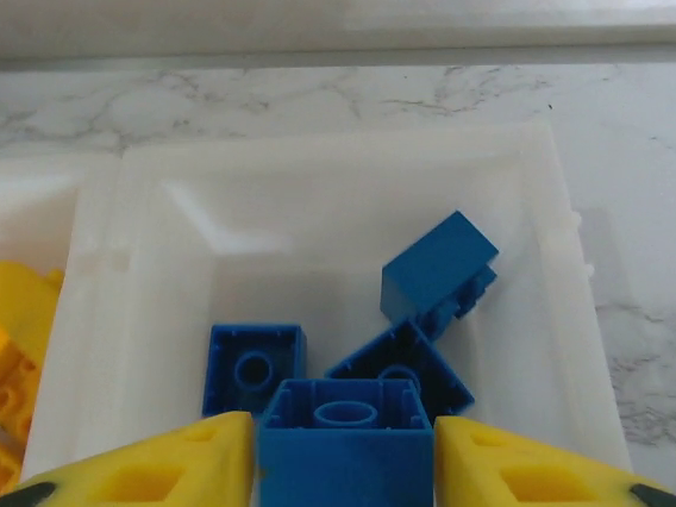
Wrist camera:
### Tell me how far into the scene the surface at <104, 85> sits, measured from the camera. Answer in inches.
The camera is 9.9 in from the surface at <104, 85>.

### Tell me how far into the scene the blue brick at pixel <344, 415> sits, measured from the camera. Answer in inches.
The camera is 4.0 in from the blue brick at pixel <344, 415>.

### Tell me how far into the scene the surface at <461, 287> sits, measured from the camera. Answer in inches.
The camera is 5.7 in from the surface at <461, 287>.

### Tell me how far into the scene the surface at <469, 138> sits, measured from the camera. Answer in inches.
The camera is 5.0 in from the surface at <469, 138>.

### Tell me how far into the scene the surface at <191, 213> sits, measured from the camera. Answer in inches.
The camera is 5.6 in from the surface at <191, 213>.

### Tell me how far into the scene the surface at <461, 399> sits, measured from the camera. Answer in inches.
The camera is 5.3 in from the surface at <461, 399>.

